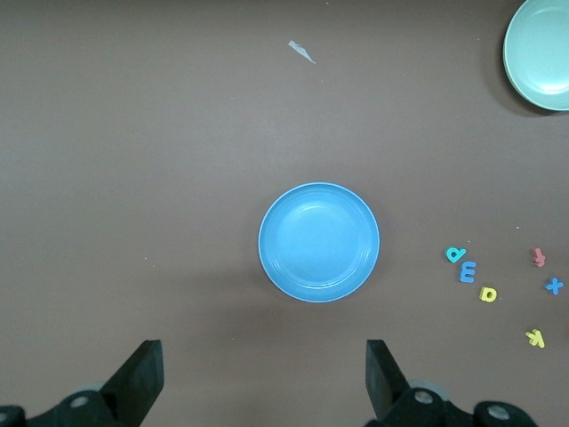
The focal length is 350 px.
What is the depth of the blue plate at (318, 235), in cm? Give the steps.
Actual size ≈ 19.5 cm
Edge pixels: (319, 182), (319, 302)
Size in the image = 302 - 182 = 120 px
Distance = focal length × actual size / size in the image = 350 × 19.5 / 120 = 56.9 cm
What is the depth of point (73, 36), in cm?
54.6
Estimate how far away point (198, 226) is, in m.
0.577
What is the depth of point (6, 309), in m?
0.580
